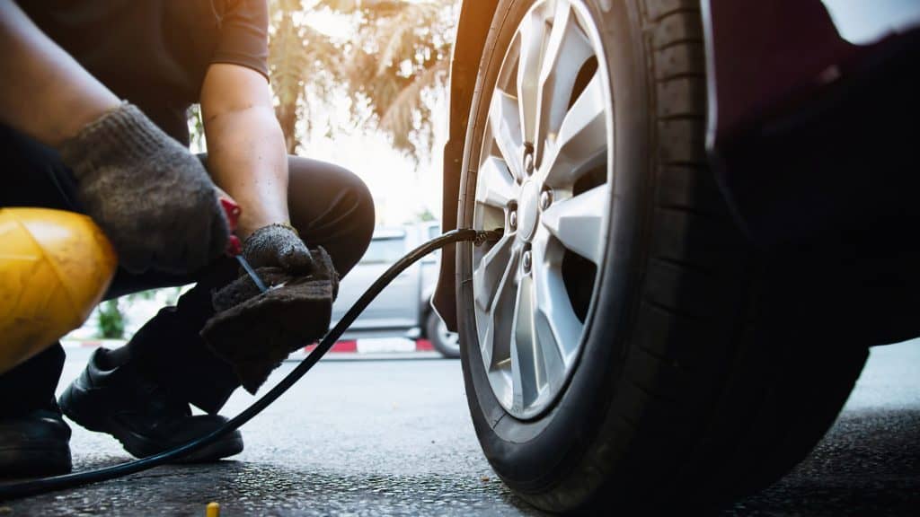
The physical width of the work glove @ (147, 193) comes out to 0.1 metres.
The physical width of the black shoe @ (141, 413) comes out to 0.1 metres.
Between the work glove @ (147, 193) and the black shoe @ (141, 413), the object deeper in the scene is the black shoe.
